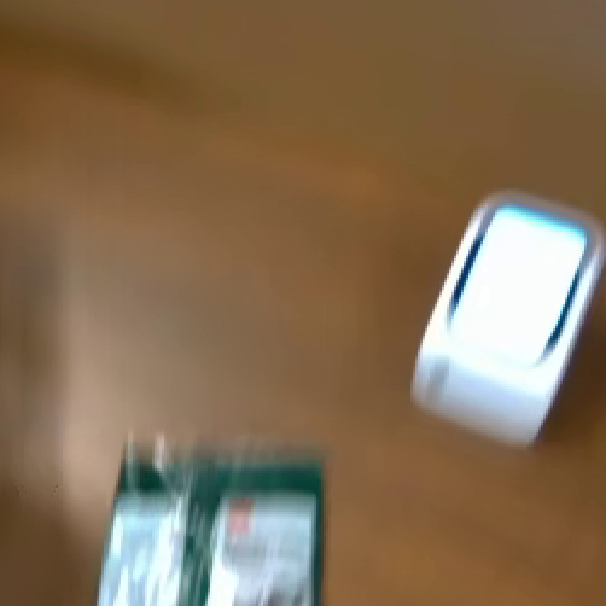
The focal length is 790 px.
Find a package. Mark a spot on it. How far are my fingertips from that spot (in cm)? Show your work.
Where the fingertips would meet: at (285, 522), depth ≈ 9.5 cm
Package: at (211, 570), depth ≈ 49.9 cm
Forward = object depth - fingertip depth = 49.9 - 9.5 = 40.4 cm
Right of the fingertips ≈ -4.8 cm
Down from the fingertips ≈ 18.0 cm
Distance = √(forward² + right² + down²) = √(40.4² + (-4.8)² + 18.0²) = 44.5 cm
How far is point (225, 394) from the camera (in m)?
0.582
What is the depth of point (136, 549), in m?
0.512
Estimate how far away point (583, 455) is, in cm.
52.8
